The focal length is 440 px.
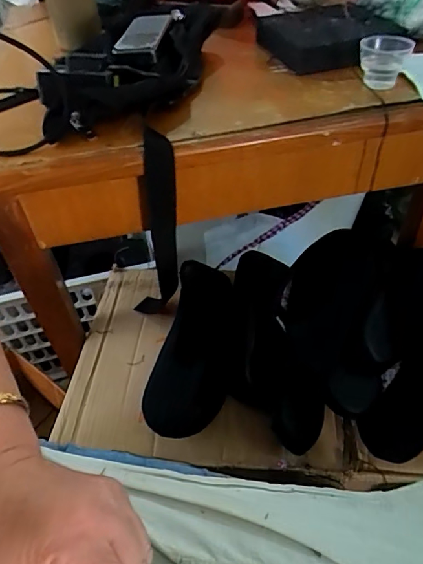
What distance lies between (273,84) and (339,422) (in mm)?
419

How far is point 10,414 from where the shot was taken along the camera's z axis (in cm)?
27.9

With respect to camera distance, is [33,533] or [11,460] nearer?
[33,533]

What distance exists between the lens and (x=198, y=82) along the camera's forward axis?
49.6 centimetres

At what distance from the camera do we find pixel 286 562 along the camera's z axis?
297mm

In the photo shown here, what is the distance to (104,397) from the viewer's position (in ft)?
1.875

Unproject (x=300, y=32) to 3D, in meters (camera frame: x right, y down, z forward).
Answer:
(0.117, -0.328, 0.565)

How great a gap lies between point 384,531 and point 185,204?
376 millimetres

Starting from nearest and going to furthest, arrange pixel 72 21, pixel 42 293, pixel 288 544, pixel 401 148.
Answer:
pixel 288 544
pixel 401 148
pixel 42 293
pixel 72 21

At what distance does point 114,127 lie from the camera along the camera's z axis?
45.1 cm

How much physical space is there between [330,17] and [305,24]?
0.044 metres

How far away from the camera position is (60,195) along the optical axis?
47.5 cm

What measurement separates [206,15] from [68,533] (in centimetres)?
58.0

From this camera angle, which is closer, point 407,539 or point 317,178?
point 407,539

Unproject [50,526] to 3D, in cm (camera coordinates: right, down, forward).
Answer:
(-7.9, 12.1, 21.7)

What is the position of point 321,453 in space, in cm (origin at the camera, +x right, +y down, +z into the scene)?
(13.1, 20.4, 52.2)

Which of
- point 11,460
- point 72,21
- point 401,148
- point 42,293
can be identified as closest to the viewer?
point 11,460

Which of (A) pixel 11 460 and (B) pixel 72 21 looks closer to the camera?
(A) pixel 11 460

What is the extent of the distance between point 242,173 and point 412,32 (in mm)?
338

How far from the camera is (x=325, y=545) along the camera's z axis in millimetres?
300

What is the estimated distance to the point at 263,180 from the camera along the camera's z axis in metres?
0.494

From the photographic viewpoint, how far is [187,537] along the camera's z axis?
1.020 feet

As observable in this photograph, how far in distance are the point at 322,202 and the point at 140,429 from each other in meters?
0.655
